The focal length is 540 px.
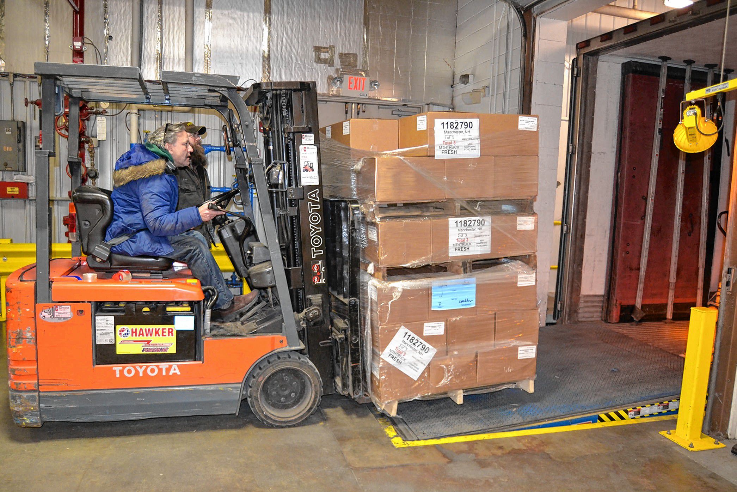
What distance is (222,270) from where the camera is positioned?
7.78 m

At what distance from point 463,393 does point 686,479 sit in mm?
1653

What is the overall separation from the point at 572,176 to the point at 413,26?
11.4 feet

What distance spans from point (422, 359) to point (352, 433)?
793 millimetres

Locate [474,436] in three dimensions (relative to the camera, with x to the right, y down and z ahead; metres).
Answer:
(0.83, 1.48, 4.18)

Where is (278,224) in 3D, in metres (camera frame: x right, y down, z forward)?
(-0.74, -0.18, 4.46)

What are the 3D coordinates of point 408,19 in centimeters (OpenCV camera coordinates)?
(63, -358, 851)

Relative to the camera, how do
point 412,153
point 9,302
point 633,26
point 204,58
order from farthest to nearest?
1. point 204,58
2. point 633,26
3. point 412,153
4. point 9,302

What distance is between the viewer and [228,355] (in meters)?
4.09

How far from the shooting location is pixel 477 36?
8.09m

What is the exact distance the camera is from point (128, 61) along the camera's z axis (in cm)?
735

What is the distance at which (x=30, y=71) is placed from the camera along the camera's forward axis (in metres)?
7.15

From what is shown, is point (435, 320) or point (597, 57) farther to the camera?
point (597, 57)

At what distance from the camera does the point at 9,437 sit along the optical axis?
157 inches

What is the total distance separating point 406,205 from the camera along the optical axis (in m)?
4.80

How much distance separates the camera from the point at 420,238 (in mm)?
4316

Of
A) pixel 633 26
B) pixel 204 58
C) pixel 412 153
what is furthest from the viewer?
pixel 204 58

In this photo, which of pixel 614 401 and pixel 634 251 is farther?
pixel 634 251

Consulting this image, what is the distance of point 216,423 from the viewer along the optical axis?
4.33 meters

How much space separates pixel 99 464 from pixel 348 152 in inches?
118

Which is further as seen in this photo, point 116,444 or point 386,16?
point 386,16

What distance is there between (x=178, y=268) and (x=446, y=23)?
6.36 meters

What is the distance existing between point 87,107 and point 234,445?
17.4 feet
